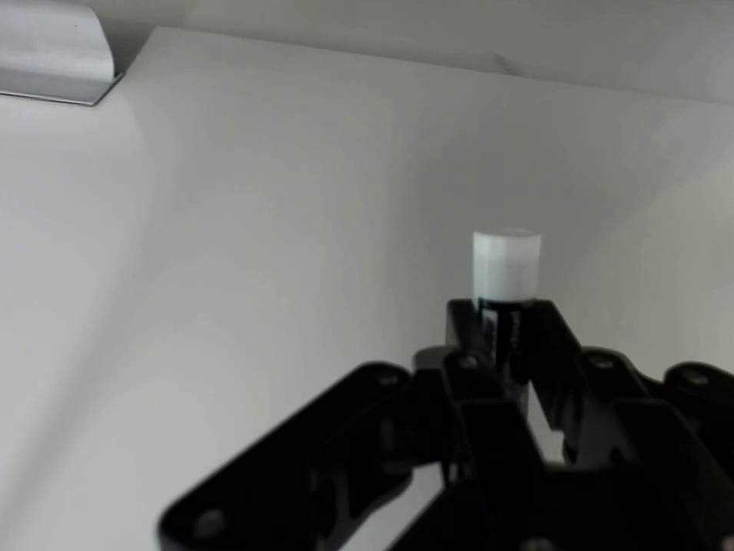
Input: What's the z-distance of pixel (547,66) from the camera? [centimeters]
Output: 44.5 centimeters
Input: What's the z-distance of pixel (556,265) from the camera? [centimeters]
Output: 28.4 centimeters
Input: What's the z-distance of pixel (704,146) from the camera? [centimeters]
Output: 34.4 centimeters
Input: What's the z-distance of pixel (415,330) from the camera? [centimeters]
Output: 25.9 centimeters
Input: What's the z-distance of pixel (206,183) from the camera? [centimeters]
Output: 32.3 centimeters
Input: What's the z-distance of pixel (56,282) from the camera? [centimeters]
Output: 27.8 centimeters
